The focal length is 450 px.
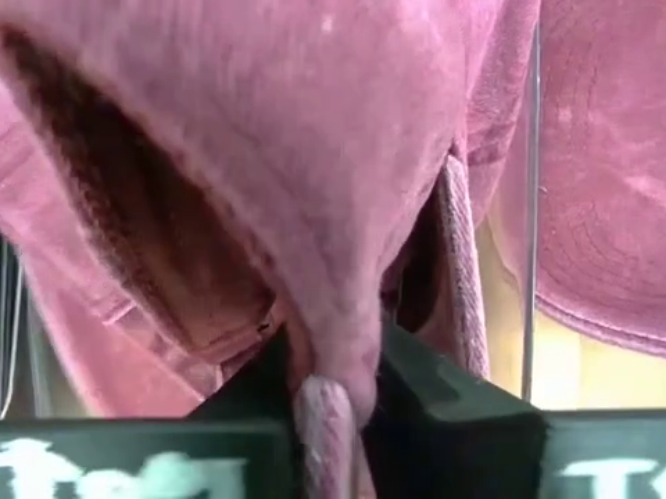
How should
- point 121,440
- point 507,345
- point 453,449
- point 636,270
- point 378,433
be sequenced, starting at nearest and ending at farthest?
point 121,440
point 453,449
point 378,433
point 636,270
point 507,345

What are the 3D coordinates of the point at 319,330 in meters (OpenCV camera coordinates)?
(-0.002, 0.013, 0.070)

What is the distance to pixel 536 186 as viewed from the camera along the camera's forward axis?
18.1 cm

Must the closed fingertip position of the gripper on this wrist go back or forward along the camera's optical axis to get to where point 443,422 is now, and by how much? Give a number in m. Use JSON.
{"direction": "back", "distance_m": 0.052}

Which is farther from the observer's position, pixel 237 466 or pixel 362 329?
pixel 362 329

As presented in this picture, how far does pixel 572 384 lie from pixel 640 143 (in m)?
0.098

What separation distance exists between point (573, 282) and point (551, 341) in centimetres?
3.8

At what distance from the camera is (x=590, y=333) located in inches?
6.10

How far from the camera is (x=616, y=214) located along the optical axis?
0.179 meters

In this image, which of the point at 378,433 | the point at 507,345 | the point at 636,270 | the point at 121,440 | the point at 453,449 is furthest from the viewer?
the point at 507,345

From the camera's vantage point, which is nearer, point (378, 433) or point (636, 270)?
point (378, 433)

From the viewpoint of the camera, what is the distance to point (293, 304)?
0.071 m

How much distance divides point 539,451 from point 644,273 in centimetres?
15.7

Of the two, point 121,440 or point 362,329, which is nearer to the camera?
point 121,440

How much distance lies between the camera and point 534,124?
0.586 ft

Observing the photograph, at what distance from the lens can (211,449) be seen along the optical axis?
0.034 m

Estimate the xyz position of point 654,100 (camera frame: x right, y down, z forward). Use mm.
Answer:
(120, -56, 178)

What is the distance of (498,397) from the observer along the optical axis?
2.56 inches

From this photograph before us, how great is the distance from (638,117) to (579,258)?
60mm

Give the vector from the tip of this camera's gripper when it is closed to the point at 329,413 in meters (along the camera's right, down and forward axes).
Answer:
(-0.002, 0.005, -0.047)

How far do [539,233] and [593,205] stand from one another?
0.023 metres

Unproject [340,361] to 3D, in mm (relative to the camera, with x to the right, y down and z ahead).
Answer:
(1, 17, 69)

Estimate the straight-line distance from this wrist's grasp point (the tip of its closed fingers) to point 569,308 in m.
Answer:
0.093

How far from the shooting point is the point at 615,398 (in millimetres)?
189

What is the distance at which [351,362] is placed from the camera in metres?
0.070

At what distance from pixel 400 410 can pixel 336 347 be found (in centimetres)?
1.4

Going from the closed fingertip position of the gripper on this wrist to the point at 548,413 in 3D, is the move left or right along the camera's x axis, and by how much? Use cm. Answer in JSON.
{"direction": "right", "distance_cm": 1.7}
